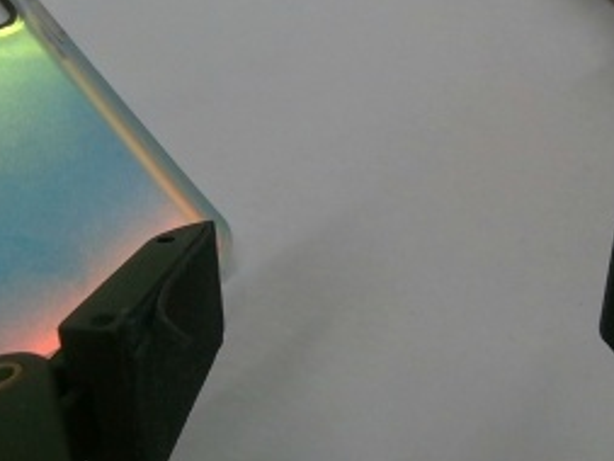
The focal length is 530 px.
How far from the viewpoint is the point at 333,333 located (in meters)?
0.17

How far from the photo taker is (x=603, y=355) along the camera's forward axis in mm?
193

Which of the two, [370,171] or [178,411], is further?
[370,171]

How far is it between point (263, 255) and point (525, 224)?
4.50 inches

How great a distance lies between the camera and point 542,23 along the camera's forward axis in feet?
0.98

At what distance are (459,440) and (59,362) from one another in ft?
0.42

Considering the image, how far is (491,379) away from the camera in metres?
0.17

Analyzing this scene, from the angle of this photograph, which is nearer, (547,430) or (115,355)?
(115,355)

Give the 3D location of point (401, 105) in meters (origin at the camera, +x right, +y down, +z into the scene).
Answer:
(0.042, -0.055, 0.230)

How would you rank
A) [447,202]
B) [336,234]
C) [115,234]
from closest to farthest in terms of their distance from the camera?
[115,234]
[336,234]
[447,202]

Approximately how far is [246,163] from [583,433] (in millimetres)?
153

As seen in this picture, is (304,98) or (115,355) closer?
(115,355)

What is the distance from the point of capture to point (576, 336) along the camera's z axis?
0.19m

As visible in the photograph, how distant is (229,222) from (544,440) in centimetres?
13.0

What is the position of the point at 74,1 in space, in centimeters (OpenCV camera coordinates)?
(-8.6, -8.6, 20.8)

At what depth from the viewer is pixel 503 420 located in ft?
0.55

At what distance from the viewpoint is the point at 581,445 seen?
0.563ft

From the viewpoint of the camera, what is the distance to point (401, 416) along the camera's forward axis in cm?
16.0

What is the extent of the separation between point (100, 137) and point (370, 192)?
9.5 cm

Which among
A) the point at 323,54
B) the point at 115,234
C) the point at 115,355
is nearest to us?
the point at 115,355

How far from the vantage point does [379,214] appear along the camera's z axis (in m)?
0.20

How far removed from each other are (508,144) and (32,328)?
0.20m

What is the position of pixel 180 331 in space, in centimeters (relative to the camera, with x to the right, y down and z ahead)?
(-1.9, 1.6, 8.4)
